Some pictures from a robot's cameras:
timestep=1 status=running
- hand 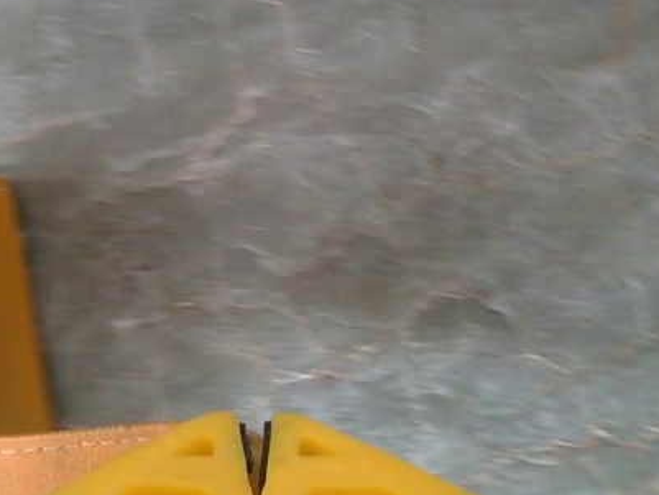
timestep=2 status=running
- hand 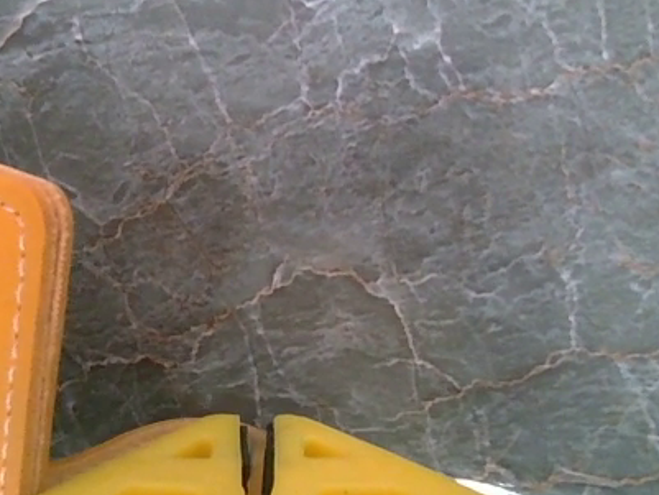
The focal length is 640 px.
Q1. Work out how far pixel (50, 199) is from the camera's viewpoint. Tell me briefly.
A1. Estimated at 0.081 m.

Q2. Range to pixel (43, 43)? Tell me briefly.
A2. I'd estimate 0.097 m.

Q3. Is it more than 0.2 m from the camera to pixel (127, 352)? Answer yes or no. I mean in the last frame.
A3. no

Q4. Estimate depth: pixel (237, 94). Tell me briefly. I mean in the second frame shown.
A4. Looks like 0.096 m.

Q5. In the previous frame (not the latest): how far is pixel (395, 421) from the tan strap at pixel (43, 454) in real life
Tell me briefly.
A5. Estimated: 0.078 m.

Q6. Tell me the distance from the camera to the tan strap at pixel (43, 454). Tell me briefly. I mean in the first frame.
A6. The depth is 0.094 m.

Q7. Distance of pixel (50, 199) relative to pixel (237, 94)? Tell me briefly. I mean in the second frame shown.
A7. 0.032 m

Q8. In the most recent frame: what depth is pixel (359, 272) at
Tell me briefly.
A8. That's 0.100 m.

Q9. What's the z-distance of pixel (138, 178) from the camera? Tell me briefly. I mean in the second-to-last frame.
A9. 0.149 m or so.

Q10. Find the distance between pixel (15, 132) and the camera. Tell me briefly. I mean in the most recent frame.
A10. Pixel (15, 132) sits about 0.100 m away.

